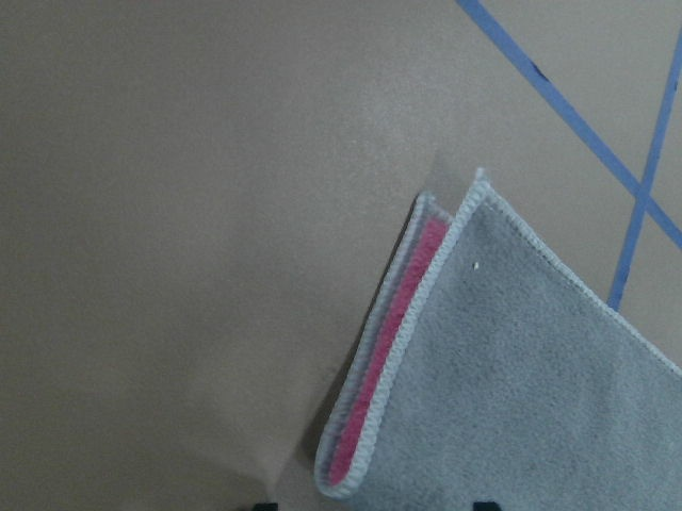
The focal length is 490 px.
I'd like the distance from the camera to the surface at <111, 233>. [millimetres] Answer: I'd say 137 millimetres.
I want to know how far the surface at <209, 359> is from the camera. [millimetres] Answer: It's 147 millimetres away.
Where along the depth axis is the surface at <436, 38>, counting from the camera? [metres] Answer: About 0.201 metres.
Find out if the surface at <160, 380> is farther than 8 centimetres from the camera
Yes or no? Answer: Yes
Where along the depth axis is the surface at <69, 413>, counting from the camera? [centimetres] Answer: Depth: 12.9 centimetres.
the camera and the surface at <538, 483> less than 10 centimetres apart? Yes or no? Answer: No
